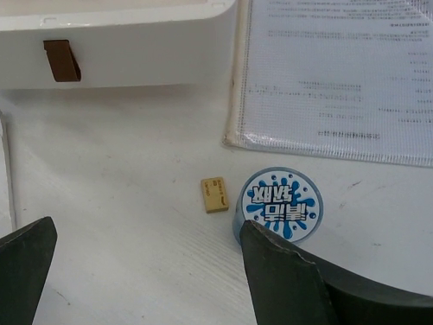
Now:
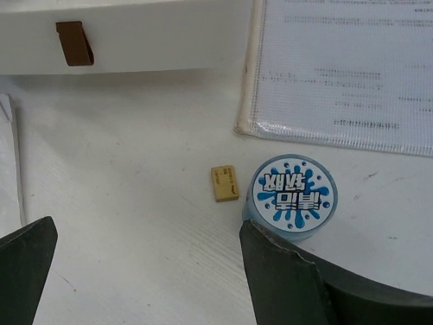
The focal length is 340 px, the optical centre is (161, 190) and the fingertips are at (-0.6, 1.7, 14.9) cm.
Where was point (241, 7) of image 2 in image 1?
[224, 27]
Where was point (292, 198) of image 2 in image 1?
[280, 210]
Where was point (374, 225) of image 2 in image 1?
[359, 232]
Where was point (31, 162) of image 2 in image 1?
[22, 177]
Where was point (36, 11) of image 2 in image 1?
[24, 30]
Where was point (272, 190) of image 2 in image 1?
[261, 202]
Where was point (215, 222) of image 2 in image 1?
[206, 233]
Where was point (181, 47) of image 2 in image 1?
[167, 65]
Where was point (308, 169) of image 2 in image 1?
[294, 181]
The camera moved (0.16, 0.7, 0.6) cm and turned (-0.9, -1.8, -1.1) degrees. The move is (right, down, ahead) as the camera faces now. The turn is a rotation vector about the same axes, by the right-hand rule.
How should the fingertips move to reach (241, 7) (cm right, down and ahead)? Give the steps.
Match in image 1: (224, 27)
Lens distortion: small
Corrected for the turn = (224, 27) rotated by (0.9, 1.8, 1.1) degrees = (239, 21)
Disparity in y = 21 - 7 = 14 px
Pixels from centre = 21 - 190 = -169 px
Depth = (focal length · move down - pixels from centre · move ahead) / disparity = (340 · 0.7 - (-169) · 0.6) / 14 = (238 - (-101.4)) / 14 = 339.4 / 14 = 24.2 cm
Right of the camera ≈ 5.7 cm
Down from the camera ≈ -13.2 cm
Offset = (right, down, depth) - fingertips = (5.7, -13.2, 24.2) - (-0.6, 1.7, 14.9) = (6.3, -14.9, 9.3) cm
Between the fingers? no
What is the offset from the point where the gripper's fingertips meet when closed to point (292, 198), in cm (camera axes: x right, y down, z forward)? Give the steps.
Match in image 1: (280, 210)
Lens distortion: small
Corrected for the turn = (280, 210) rotated by (0.9, 1.8, 1.1) degrees = (292, 207)
Disparity in y = 207 - 198 = 9 px, too small to triangulate
Depth by eye ≈ 25.1 cm
Right of the camera = (x - centre x) · depth / focal length = (292 - 161) · 25.1 / 340 = 9.7 cm
Down from the camera = (y - centre y) · depth / focal length = (198 - 190) · 25.1 / 340 = 0.6 cm
Offset = (right, down, depth) - fingertips = (9.7, 0.6, 25.1) - (-0.6, 1.7, 14.9) = (10.3, -1.1, 10.2) cm
Between the fingers? no
